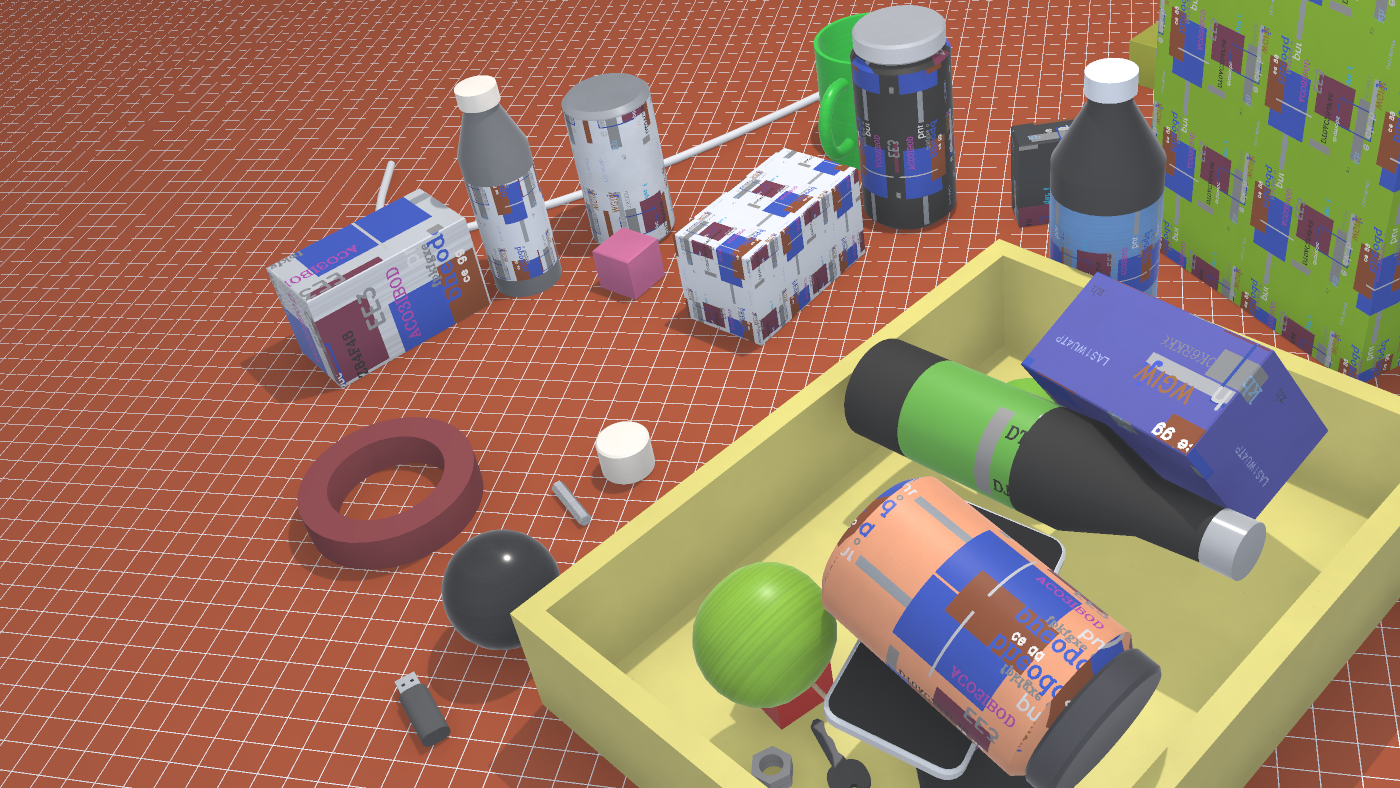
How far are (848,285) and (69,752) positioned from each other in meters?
0.582

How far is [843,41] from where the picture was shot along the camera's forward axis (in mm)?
1125

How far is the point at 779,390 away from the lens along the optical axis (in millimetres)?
923

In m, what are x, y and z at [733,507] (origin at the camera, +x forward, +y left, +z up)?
(0.780, -0.019, -0.064)

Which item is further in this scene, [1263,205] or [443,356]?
[443,356]

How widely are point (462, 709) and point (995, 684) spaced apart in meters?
0.315

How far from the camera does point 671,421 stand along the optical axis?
3.004ft

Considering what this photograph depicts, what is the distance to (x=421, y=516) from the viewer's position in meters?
0.846

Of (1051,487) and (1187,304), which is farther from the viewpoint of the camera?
(1187,304)

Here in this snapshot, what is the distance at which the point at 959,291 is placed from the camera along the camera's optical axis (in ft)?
2.804

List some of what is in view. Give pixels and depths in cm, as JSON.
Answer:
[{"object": "box", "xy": [380, 286], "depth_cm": 98.0}, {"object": "cylinder", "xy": [625, 452], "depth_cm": 86.1}]

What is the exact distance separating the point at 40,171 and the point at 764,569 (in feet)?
3.262

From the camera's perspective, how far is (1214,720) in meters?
0.596

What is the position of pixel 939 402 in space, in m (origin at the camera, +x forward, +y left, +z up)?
(0.744, -0.128, -0.005)

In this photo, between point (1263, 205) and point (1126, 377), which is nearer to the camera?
point (1126, 377)

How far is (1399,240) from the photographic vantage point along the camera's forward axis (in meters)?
0.781

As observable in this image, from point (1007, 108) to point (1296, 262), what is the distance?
14.19 inches

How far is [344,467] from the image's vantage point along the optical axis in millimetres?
901
